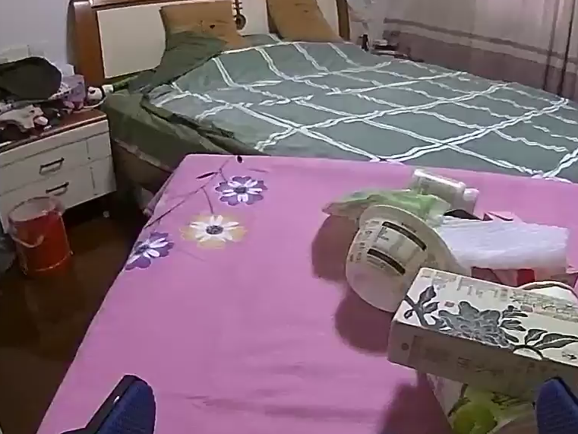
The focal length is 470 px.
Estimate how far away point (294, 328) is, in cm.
38.0
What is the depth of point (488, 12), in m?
2.926
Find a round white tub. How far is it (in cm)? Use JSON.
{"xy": [387, 254], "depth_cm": 36.8}
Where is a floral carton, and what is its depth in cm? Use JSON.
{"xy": [486, 334], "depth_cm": 26.1}
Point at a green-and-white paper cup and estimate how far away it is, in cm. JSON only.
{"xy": [486, 422], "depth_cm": 25.3}
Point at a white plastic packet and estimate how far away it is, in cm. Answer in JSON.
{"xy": [503, 236], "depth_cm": 40.6}
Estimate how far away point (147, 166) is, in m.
1.729
